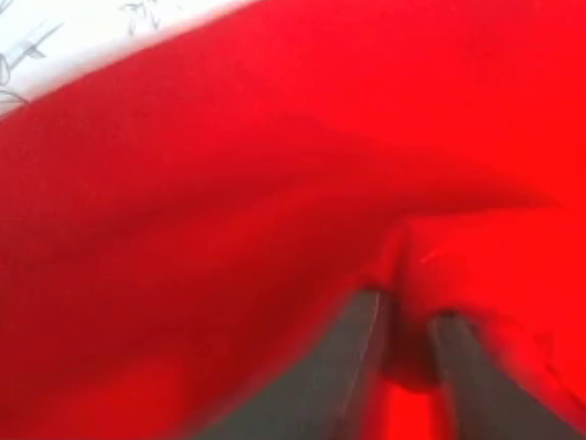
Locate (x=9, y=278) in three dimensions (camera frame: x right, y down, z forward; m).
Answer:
(-0.058, 0.012, 0.178)

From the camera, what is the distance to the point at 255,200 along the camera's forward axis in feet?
0.622

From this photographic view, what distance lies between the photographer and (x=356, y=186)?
19.5 centimetres

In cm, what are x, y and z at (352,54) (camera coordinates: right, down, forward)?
(1.4, -3.8, 18.4)

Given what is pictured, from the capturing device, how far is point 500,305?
203 millimetres

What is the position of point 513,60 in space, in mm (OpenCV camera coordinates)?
(54, -39, 192)

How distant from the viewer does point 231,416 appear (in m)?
0.091

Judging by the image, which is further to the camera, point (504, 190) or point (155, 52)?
point (504, 190)

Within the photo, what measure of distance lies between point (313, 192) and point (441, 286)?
0.039 meters

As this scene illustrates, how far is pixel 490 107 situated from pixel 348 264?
0.052 metres

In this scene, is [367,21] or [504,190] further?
[504,190]

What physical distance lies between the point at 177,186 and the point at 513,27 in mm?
87

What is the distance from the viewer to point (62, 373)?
18.8 centimetres

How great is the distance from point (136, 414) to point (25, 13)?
0.092 m

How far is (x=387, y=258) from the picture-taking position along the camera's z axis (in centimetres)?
19.9

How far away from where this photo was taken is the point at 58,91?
175 mm

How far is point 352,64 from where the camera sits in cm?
18.5

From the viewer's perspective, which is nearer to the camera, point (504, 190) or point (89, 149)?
point (89, 149)

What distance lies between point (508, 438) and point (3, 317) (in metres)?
0.131

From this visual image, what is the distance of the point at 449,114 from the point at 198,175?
2.42 inches

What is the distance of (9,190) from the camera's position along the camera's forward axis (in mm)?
173
